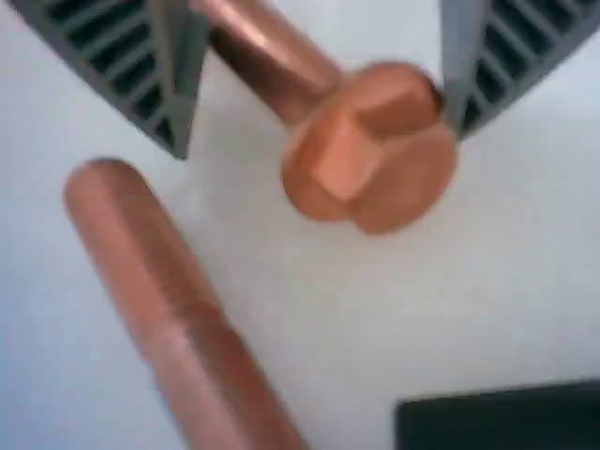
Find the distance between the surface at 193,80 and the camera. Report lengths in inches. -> In this image, the depth of the surface at 193,80 is roughly 6.4 inches.
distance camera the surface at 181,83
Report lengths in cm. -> Looking through the camera, the surface at 181,83 is about 16.2 centimeters away.
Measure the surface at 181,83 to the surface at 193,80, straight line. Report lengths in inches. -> Straight-line distance, the surface at 181,83 to the surface at 193,80: 0.2 inches.
